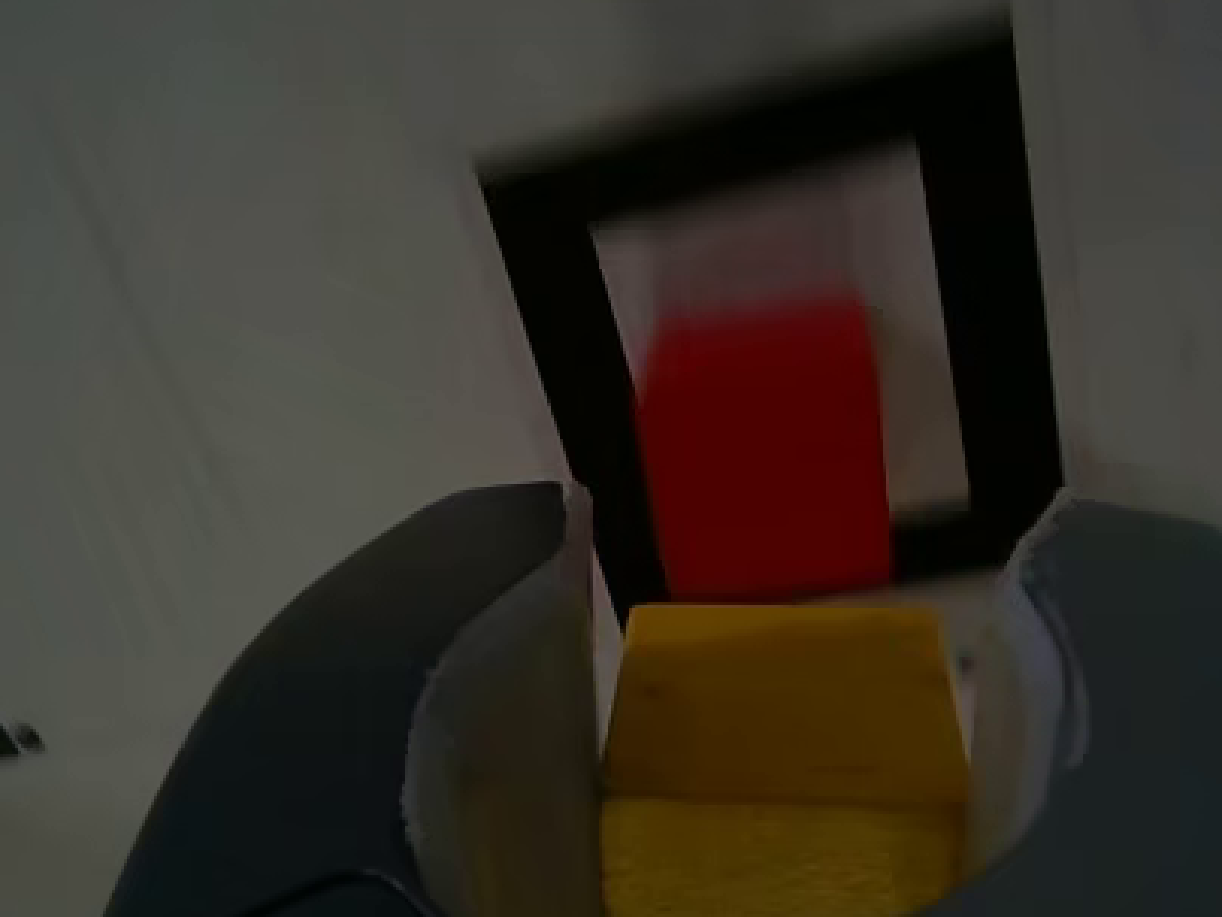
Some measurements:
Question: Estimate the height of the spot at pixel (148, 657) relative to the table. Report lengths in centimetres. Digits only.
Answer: 0.0

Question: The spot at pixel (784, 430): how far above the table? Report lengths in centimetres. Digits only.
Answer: 4.3

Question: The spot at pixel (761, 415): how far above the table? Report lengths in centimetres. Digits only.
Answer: 4.2

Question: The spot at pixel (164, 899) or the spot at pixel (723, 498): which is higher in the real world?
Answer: spot at pixel (164, 899)

